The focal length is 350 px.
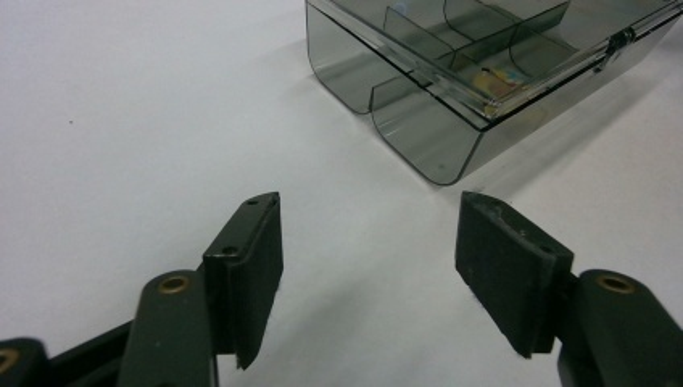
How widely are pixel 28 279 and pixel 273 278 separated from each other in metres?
0.11

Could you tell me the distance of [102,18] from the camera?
0.25m

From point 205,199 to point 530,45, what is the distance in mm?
233

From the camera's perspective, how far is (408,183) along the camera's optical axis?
0.571 feet

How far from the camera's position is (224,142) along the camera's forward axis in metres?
0.18

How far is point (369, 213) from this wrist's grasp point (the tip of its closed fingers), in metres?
0.05

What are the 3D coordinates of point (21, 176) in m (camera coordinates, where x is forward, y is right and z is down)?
(0.164, -0.151, -0.008)

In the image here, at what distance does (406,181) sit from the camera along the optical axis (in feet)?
0.57

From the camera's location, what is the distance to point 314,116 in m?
0.20

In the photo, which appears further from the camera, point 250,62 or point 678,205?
point 250,62

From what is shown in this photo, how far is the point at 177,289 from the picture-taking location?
6.5 cm

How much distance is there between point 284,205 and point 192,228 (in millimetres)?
41

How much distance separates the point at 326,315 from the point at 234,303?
7.0cm

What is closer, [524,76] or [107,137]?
[107,137]

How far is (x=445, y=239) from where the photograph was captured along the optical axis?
15.5 centimetres

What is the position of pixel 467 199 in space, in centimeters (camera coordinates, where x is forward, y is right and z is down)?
(9.1, 3.3, 0.1)

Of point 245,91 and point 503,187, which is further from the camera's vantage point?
point 245,91

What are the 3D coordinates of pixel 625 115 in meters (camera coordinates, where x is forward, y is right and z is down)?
(0.215, 0.176, -0.049)

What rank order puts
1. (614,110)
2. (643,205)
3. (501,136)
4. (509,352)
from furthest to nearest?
(614,110), (643,205), (501,136), (509,352)

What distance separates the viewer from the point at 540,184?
17.7 cm

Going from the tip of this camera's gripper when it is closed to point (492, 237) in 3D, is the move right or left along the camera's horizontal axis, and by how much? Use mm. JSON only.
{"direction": "right", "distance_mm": 25}

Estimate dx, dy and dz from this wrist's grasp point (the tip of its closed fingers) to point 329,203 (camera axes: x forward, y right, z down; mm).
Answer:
(51, -15, -3)

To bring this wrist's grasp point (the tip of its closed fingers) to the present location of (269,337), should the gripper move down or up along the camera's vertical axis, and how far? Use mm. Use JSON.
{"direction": "down", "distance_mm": 45}

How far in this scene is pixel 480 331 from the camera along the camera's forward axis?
13.2cm

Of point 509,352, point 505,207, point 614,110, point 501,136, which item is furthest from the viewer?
point 614,110

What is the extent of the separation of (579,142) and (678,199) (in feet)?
0.17

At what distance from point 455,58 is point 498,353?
0.16 meters
